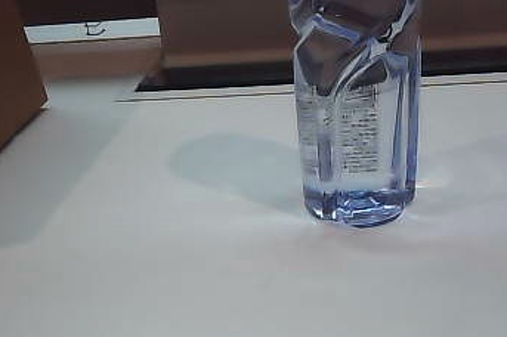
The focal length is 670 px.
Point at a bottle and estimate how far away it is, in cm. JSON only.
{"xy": [358, 70], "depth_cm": 31.8}
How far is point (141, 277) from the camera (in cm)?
35.1
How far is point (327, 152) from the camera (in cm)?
34.9
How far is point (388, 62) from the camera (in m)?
0.316
